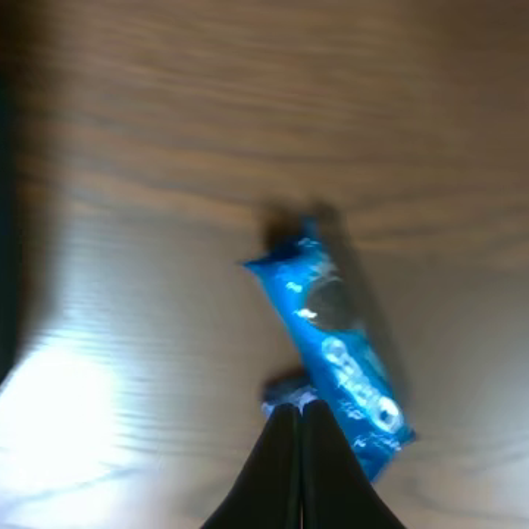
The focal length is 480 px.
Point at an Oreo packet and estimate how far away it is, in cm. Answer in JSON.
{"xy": [296, 272], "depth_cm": 27.6}
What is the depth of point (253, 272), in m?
0.292
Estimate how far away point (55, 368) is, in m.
0.308
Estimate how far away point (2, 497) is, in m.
0.327
